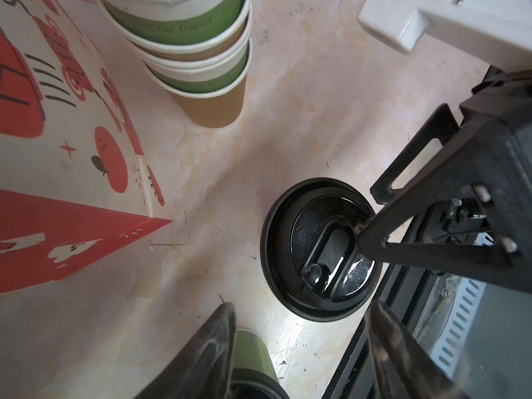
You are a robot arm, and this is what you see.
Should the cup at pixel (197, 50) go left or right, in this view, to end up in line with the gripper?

right

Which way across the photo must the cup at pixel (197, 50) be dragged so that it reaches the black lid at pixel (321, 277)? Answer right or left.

right

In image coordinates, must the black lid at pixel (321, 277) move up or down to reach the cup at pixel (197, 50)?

up

